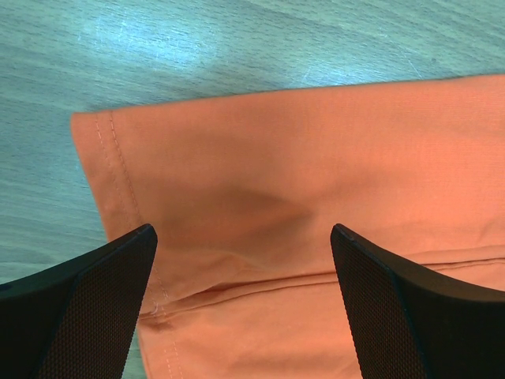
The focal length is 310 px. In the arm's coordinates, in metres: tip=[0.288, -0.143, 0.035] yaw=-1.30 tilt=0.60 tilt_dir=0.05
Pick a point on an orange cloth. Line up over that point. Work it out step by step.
Orange cloth: at (242, 181)
Going straight down, the gripper lands at: (237, 217)
Offset right in the picture ≈ 0.002 m
Offset up in the picture ≈ 0.020 m
Picture right, in the arm's axes = (cos(yaw), sin(yaw)) = (cos(-1.30), sin(-1.30)) = (0.267, -0.964)
Picture up, in the arm's axes = (-sin(yaw), cos(yaw)) = (0.964, 0.267)
Move = offset right · picture right + offset up · picture up = 0.002 · (0.267, -0.964) + 0.020 · (0.964, 0.267) = (0.020, 0.003) m
Target = tip + move = (0.288, -0.143) + (0.020, 0.003) = (0.308, -0.140) m
Distance to move = √(0.020² + 0.003²) = 0.02022 m
Lined up before moving (within 0.02 m)? 0.02022 ≥ 0.02, so no
